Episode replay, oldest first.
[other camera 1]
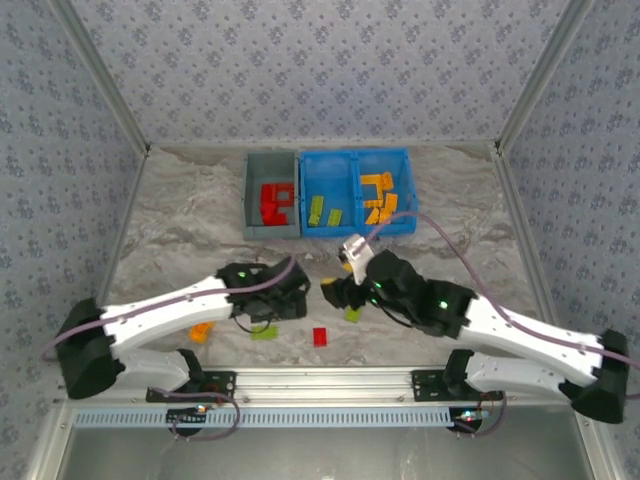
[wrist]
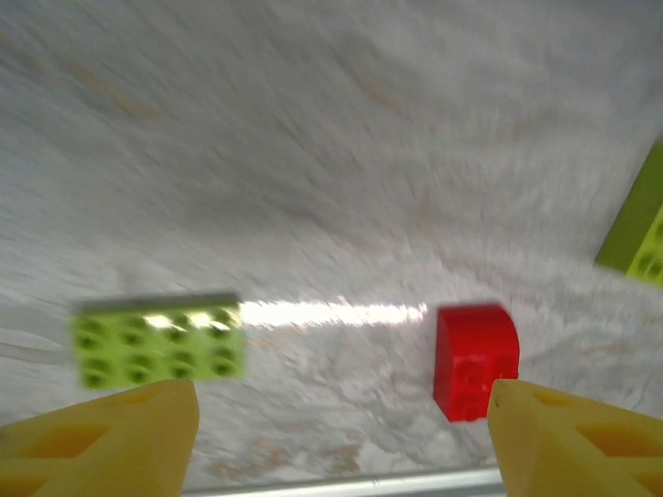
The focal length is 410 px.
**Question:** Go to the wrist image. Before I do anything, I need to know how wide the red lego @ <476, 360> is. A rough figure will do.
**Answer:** 4 cm.

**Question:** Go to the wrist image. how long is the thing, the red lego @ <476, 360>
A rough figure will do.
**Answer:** 5 cm.

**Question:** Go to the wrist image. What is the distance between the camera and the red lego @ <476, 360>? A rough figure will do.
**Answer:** 18 cm.

